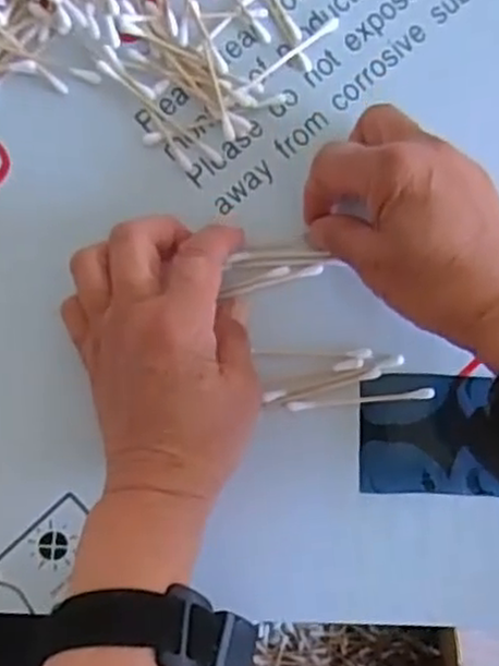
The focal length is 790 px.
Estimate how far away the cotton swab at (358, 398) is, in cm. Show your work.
Opposite edges: (283, 405), (434, 391)
Real size: about 7.6 cm
Size in the image = sqrt((434 - 283)^2 + (405 - 391)^2) = 152 px
Depth = focal length * real size / size in the image = 790 * 7.6 / 152 = 39.5 cm
